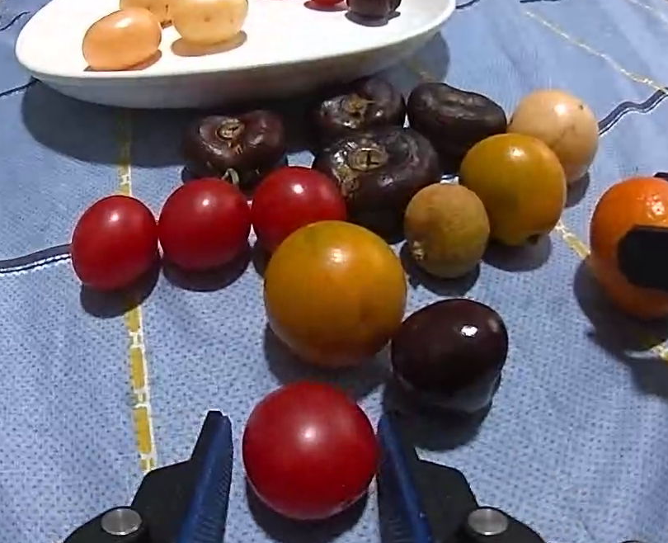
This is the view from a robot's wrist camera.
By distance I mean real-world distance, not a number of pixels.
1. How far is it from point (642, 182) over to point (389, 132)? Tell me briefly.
Point (642, 182) and point (389, 132) sit about 9.2 centimeters from each other.
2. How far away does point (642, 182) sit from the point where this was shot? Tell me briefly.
The camera is separated from point (642, 182) by 14.0 centimeters.
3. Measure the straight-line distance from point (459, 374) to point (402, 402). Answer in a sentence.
The vector from point (459, 374) to point (402, 402) has a length of 2.6 centimeters.
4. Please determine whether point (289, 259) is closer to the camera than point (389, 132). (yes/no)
yes
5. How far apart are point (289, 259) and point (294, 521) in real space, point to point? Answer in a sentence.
A string stretched from point (289, 259) to point (294, 521) would measure 6.5 centimeters.
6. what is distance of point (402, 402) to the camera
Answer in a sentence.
Seen from the camera, point (402, 402) lies at a depth of 13.4 centimeters.
